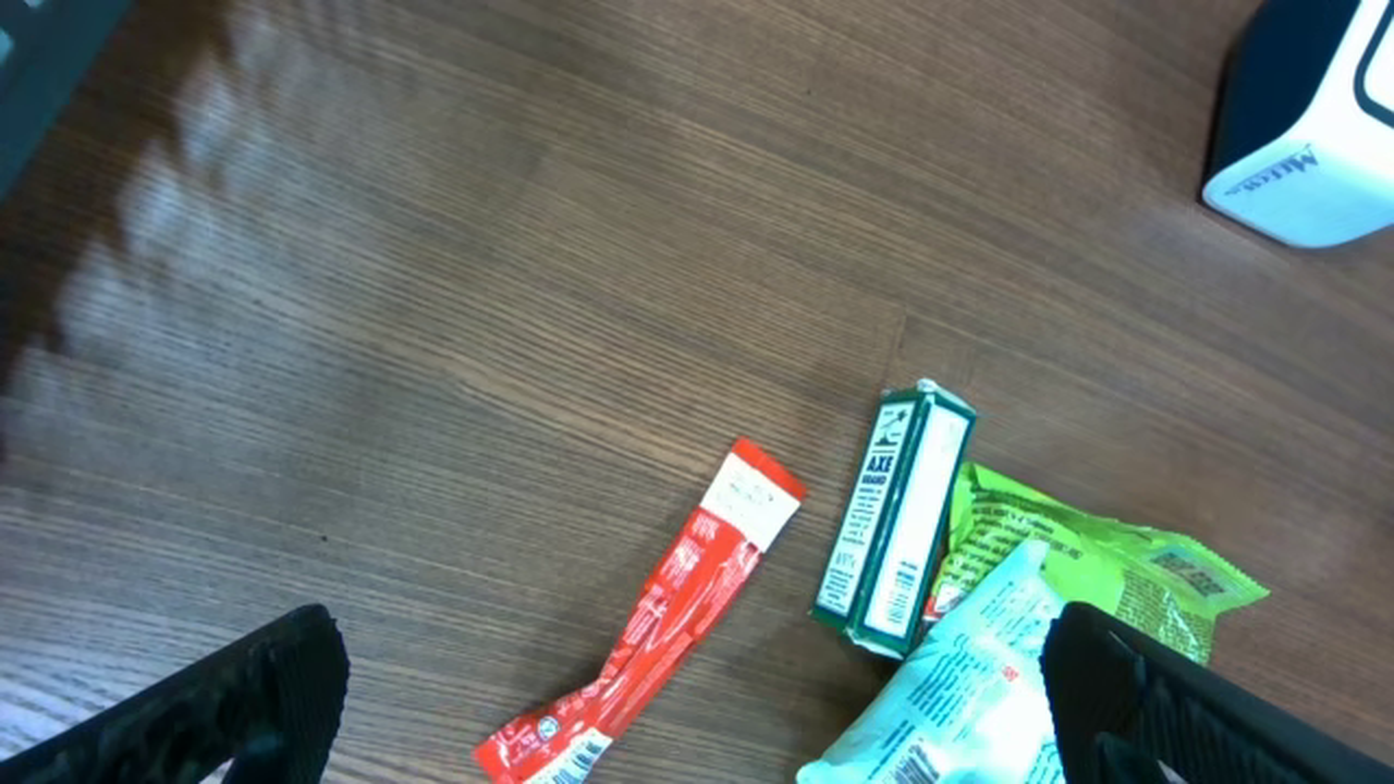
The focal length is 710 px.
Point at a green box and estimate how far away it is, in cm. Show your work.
Location: (883, 558)
Edge pixels: (857, 643), (942, 389)
Size in the image = √((942 − 857)² + (643 − 389)²) = 268 px
Actual size ≈ 9.7 cm
Depth = focal length × actual size / size in the image = 710 × 9.7 / 268 = 25.7 cm
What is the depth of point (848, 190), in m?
0.303
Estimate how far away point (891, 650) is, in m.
0.247
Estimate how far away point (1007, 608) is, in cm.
25.3
